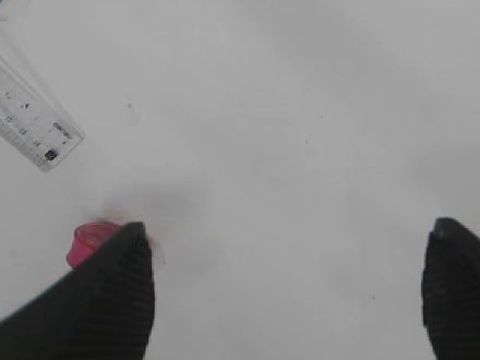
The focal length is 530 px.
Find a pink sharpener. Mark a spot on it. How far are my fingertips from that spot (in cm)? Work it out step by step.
Where the fingertips would meet: pixel (284, 235), depth ~ 12.1 cm
Pink sharpener: pixel (90, 236), depth ~ 29.6 cm
Forward = object depth - fingertip depth = 29.6 - 12.1 = 17.5 cm
Right of the fingertips ~ -10.9 cm
Down from the fingertips ~ 3.7 cm
Distance = sqrt(forward**2 + right**2 + down**2) = sqrt(17.5**2 + (-10.9)**2 + 3.7**2) = 20.9 cm
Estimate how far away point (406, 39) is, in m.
0.307
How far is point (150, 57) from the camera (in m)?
0.305
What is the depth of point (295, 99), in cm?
31.1
